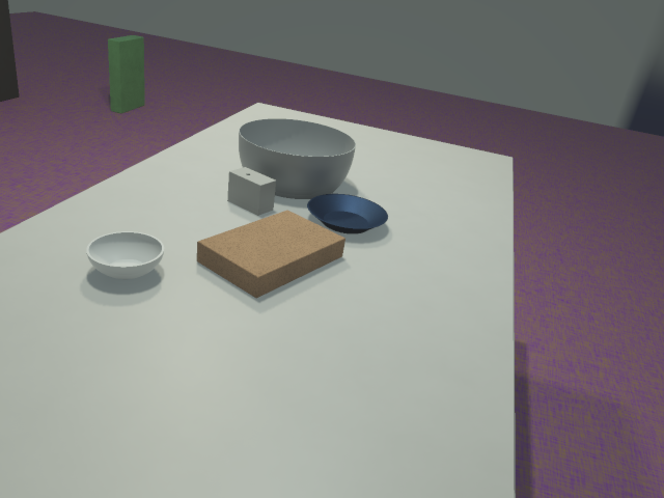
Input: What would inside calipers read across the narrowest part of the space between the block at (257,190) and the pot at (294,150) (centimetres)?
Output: 2
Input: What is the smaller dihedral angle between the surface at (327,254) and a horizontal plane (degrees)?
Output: 90
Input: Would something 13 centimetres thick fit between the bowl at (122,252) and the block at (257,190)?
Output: yep
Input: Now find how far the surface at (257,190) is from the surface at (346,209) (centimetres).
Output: 17
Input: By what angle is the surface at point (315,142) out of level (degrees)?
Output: 81
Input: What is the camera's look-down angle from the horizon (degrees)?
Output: 28
